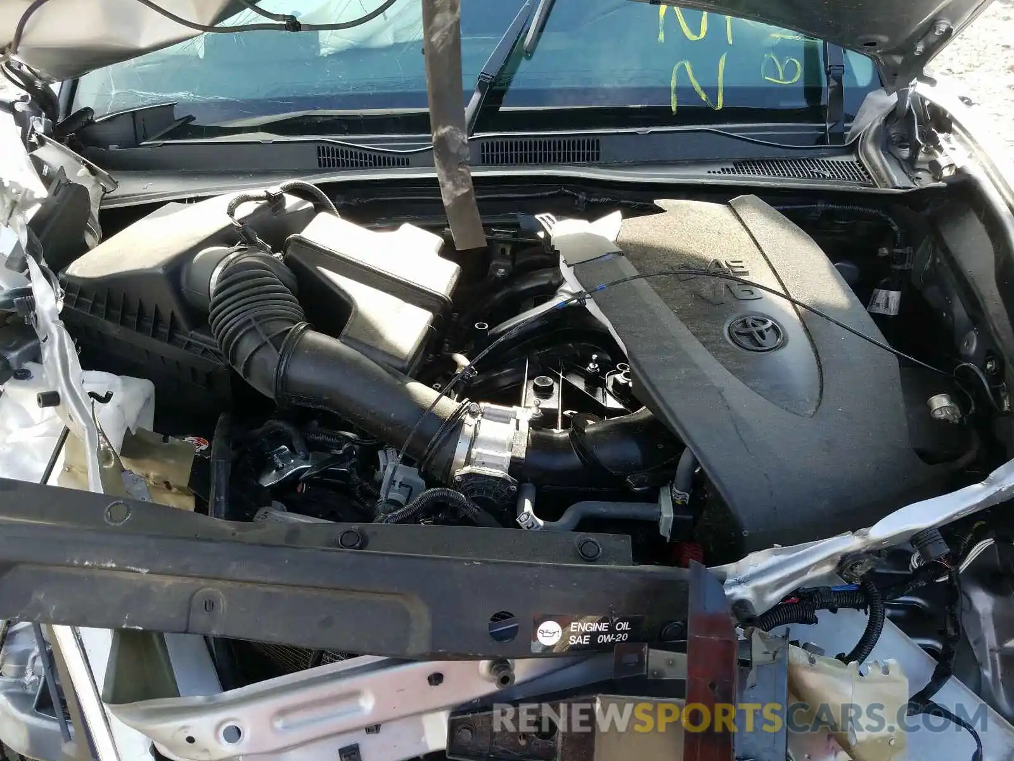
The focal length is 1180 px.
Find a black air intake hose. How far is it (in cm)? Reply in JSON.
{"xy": [391, 396], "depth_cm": 129.3}
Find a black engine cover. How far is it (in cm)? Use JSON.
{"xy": [758, 370], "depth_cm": 128.6}
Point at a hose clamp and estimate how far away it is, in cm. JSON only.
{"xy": [490, 451], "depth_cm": 127.1}
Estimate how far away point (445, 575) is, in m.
1.081
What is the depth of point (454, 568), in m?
1.082
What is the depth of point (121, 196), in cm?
164.8
